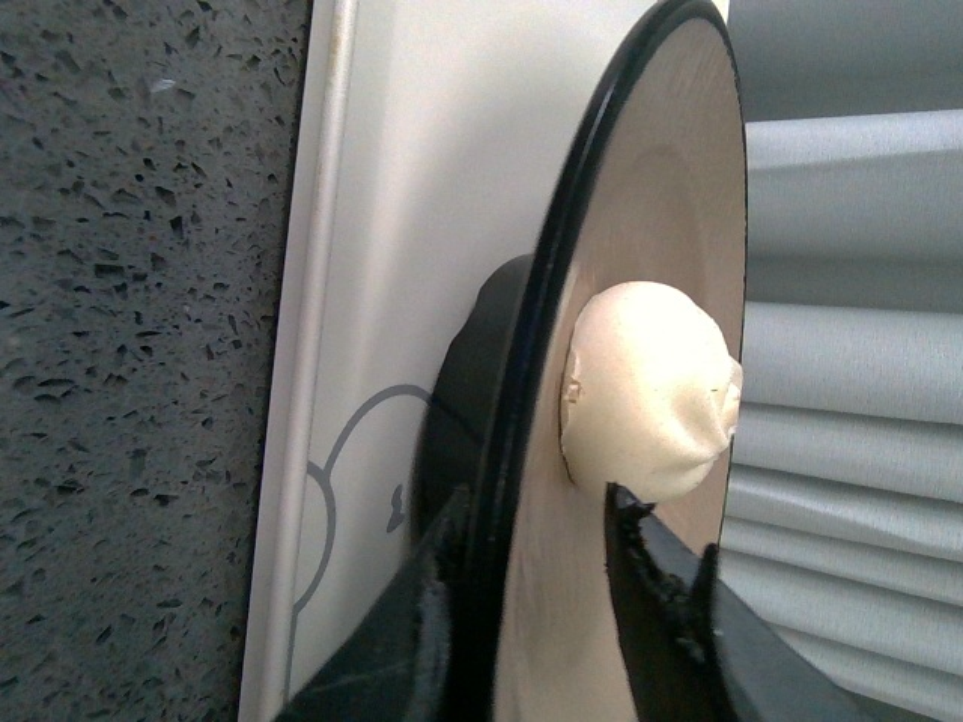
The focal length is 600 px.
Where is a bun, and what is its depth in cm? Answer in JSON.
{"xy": [650, 388], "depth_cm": 13.4}
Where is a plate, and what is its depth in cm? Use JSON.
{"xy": [662, 181], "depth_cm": 16.1}
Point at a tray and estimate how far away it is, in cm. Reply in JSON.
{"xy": [384, 211], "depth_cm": 12.4}
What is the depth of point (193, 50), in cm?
8.8
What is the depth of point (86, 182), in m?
0.08
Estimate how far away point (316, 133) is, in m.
0.10
